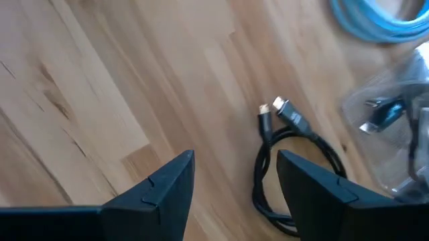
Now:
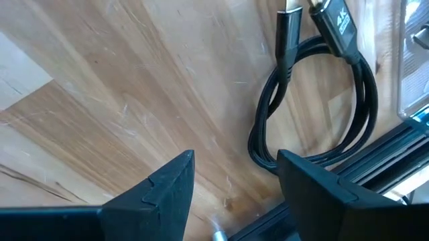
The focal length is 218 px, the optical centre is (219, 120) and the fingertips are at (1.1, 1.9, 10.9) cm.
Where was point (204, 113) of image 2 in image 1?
[224, 172]
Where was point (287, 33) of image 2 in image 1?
[263, 123]
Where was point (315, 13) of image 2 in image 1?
[277, 113]
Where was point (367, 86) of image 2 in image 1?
[333, 155]
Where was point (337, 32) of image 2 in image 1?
[293, 122]
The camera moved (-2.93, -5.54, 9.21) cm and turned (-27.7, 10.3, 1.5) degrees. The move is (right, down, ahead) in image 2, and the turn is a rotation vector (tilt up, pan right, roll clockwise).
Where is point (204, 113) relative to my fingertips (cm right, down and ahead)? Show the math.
Same point in image 1: (224, 172)
Lens distortion: small
Corrected for the turn = (224, 172) rotated by (27.7, -10.3, -1.5) degrees = (184, 65)
Parallax in y = 65 - 113 = -48 px
Pixels from centre = 65 - 120 = -55 px
Depth = (focal length × move down - pixels from centre × move ahead) / parallax = (218 × (-5.54) - (-55) × 9.21) / (-48) = (-1207.72 - (-506.55)) / (-48) = -701.17 / (-48) = 14.6 cm
Right of the camera = (x - centre x) × depth / focal length = (204 - 219) × 14.6 / 218 = -1.0 cm
Down from the camera = (y - centre y) × depth / focal length = (113 - 120) × 14.6 / 218 = -0.5 cm
From the fingertips = (right, down, depth) - fingertips = (-1.0, -0.5, 14.6) - (1.1, 1.9, 10.9) = (-2.1, -2.4, 3.7) cm
Between the fingers? no
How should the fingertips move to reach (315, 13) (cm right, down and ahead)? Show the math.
Same point in image 1: (277, 113)
Lens distortion: small
Corrected for the turn = (277, 113) rotated by (27.7, -10.3, -1.5) degrees = (239, -3)
Parallax in x = 239 - 315 = -76 px
Pixels from centre = 239 - 219 = 20 px
Depth = (focal length × move right - pixels from centre × move ahead) / parallax = (218 × (-2.93) - 20 × 9.21) / (-76) = (-638.74 - 184.2) / (-76) = -822.94 / (-76) = 10.8 cm
Right of the camera = (x - centre x) × depth / focal length = (315 - 219) × 10.8 / 218 = 4.8 cm
Down from the camera = (y - centre y) × depth / focal length = (13 - 120) × 10.8 / 218 = -5.3 cm
From the fingertips = (right, down, depth) - fingertips = (4.8, -5.3, 10.8) - (1.1, 1.9, 10.9) = (3.7, -7.2, -0.1) cm
Between the fingers? no
